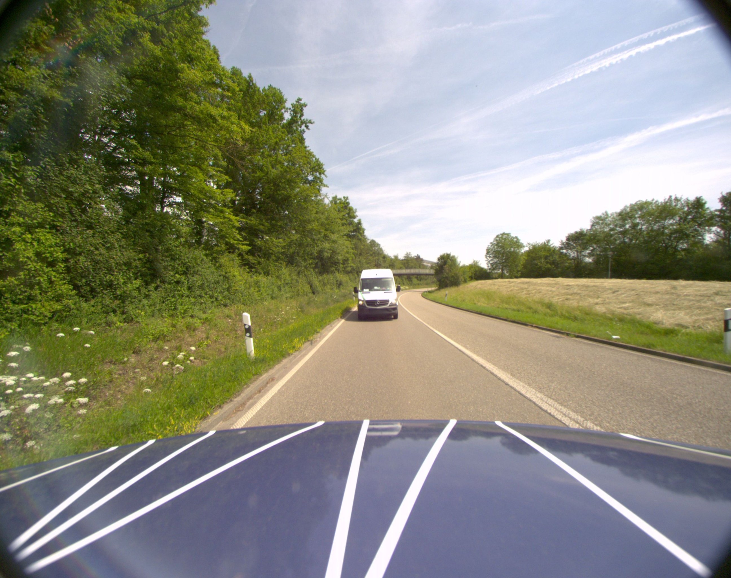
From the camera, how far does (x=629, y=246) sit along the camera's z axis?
4267 cm

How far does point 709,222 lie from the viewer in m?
29.6

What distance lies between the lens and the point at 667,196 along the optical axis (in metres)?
33.7

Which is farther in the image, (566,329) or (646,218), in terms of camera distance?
(646,218)

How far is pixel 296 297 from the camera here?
56.0 ft

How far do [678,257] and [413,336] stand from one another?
156 ft

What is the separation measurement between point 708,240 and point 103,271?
166 feet

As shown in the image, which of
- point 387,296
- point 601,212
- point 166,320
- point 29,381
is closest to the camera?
point 29,381

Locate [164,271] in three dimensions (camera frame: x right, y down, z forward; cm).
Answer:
(-587, -60, 745)

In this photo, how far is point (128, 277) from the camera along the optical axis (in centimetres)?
614

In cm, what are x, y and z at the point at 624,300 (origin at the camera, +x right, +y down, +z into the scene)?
(1242, 42, 1238)

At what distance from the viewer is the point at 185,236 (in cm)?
874

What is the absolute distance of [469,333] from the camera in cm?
879

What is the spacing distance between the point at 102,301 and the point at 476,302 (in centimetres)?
2156

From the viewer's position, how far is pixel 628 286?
14.9m

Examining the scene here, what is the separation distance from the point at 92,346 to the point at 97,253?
231cm

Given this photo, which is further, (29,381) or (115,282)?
(115,282)

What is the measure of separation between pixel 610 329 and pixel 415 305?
45.0 feet

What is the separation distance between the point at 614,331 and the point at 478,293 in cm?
1713

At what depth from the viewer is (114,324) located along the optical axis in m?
5.67

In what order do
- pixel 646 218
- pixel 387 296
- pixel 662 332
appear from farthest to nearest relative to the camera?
pixel 646 218 → pixel 387 296 → pixel 662 332

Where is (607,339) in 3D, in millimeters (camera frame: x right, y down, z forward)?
(6447, 1274, 6877)

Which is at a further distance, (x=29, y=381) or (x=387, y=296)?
(x=387, y=296)
